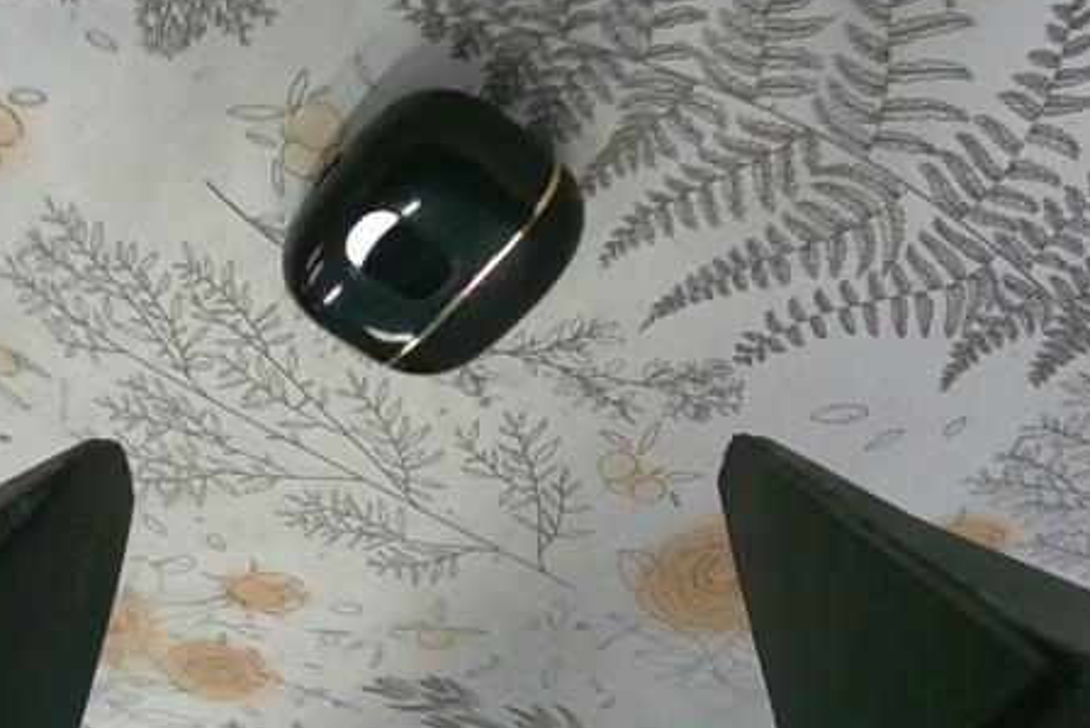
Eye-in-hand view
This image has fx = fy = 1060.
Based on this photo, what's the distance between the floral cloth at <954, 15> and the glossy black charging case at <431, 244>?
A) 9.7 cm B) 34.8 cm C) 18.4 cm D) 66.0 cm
A) 9.7 cm
